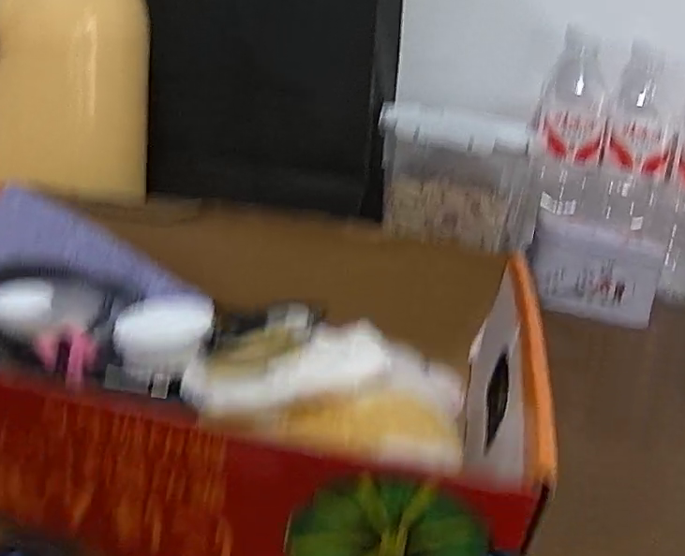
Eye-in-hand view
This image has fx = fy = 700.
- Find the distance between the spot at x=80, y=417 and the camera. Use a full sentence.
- From the viewpoint of this photo, the spot at x=80, y=417 is 191 mm away.
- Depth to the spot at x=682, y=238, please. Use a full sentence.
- Relative to the camera, the spot at x=682, y=238 sits at a depth of 578 mm.
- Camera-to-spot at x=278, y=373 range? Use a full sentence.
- The camera's distance to the spot at x=278, y=373 comes out to 230 mm.
